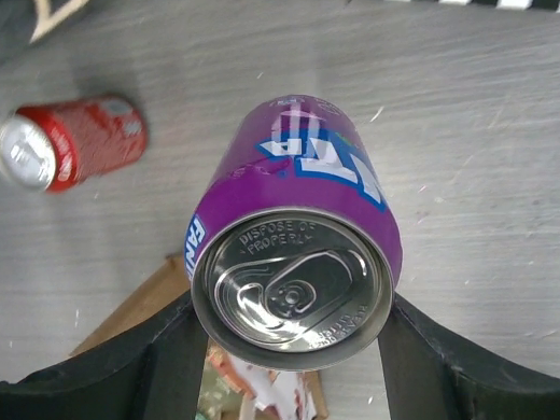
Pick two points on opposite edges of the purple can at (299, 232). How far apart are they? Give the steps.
Actual size ≈ 5.8 cm
Edges: (190, 279), (384, 197)
Size in pixels = sqrt((384 - 190)^2 + (279 - 197)^2) = 211 px
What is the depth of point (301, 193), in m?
0.106
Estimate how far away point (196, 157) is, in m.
0.391
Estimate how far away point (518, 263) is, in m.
0.362
